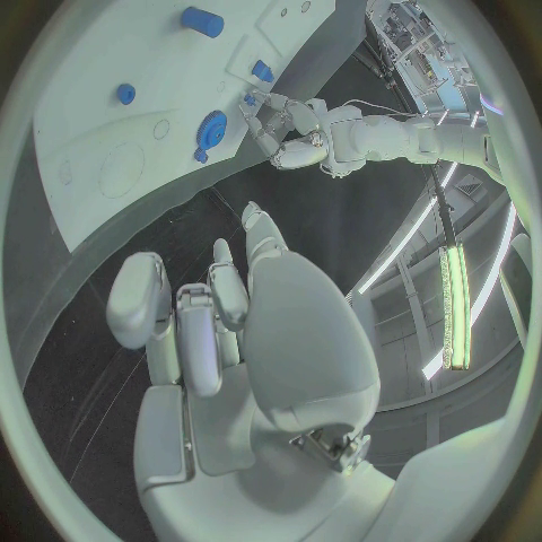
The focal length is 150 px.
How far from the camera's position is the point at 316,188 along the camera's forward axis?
83.4 cm

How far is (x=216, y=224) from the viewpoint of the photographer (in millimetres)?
913

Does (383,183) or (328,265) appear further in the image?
(328,265)

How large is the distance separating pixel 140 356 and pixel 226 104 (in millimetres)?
782

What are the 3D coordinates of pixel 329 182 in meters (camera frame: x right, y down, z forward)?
(0.377, -0.417, 0.803)

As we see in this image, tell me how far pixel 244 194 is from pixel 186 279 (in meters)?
0.538

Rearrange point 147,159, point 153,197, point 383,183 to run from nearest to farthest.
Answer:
point 147,159, point 153,197, point 383,183

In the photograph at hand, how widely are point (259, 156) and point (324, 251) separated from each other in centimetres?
70.5

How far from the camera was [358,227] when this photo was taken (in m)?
0.913

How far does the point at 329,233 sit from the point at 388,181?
0.501 metres

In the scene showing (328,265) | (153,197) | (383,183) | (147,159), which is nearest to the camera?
(147,159)

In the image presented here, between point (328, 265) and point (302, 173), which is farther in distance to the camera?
point (328, 265)

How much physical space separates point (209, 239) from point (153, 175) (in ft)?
2.326

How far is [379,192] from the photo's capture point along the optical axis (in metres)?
0.767

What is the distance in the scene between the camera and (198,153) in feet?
0.743

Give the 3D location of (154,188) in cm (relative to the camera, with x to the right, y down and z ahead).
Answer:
(-18.0, -10.7, 19.5)

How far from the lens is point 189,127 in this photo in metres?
0.172

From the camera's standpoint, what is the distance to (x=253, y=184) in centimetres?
87.9

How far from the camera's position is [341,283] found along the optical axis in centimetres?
115.7

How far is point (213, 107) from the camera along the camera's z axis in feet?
0.598

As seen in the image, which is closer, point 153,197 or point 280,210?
point 153,197

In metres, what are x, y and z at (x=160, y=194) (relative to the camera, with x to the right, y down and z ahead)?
(-0.193, -0.112, 0.231)

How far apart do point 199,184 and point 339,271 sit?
1086 mm
